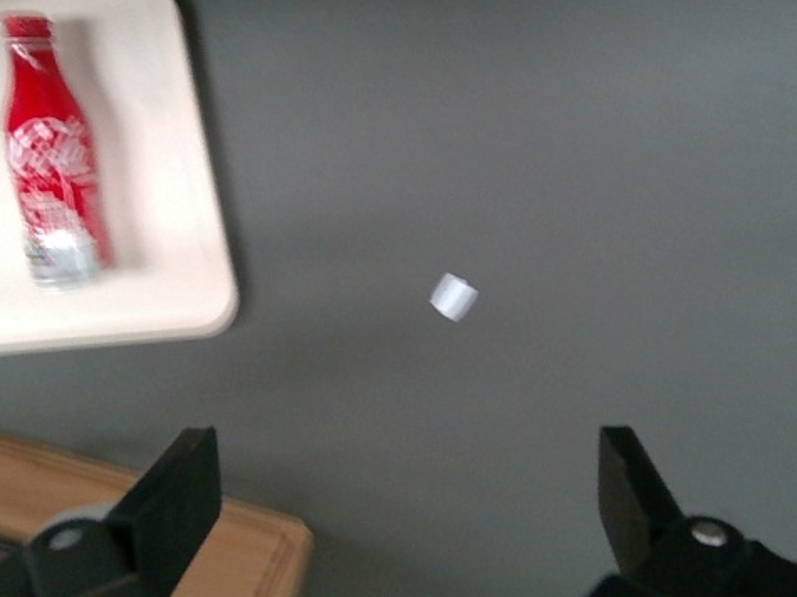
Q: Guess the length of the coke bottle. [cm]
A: 18.7
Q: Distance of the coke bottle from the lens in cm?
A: 42.8
